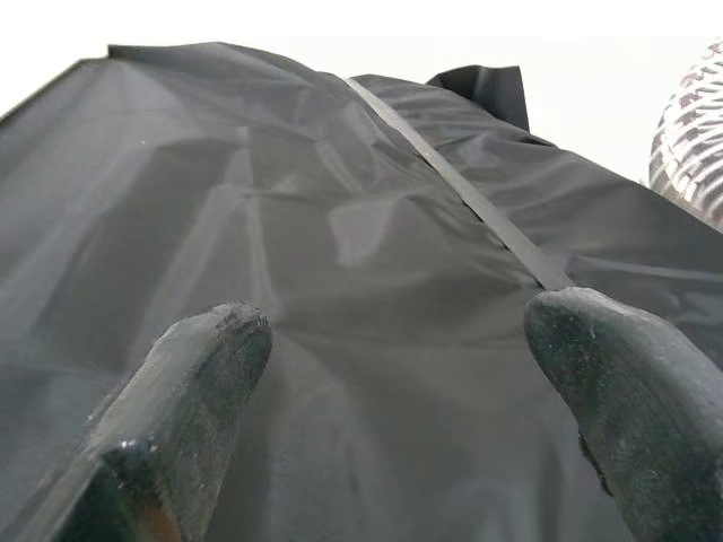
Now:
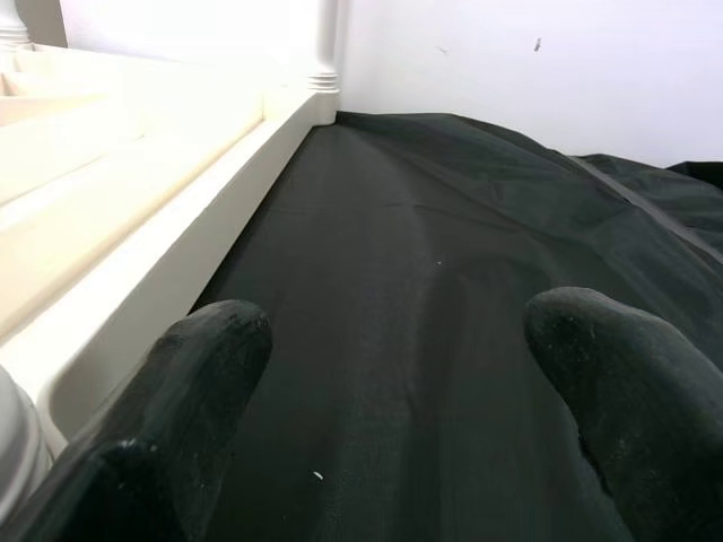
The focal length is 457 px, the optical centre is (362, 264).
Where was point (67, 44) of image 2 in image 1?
out of view
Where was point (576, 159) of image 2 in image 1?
[346, 78]
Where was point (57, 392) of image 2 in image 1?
out of view
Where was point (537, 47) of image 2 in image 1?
out of view
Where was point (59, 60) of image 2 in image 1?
out of view
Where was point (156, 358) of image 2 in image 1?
on the gripper
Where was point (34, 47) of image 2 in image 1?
out of view
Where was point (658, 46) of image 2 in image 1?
out of view
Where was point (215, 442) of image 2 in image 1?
on the gripper
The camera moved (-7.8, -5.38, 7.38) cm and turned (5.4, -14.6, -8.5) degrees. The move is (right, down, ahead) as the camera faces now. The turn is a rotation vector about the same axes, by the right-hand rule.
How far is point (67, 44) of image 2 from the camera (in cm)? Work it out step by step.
Match in image 1: out of view, so can't triangulate
Depth by eye ≈ 53.3 cm
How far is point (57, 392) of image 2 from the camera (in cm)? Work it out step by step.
Match in image 1: out of view, so can't triangulate
Depth by eye ≈ 9.8 cm
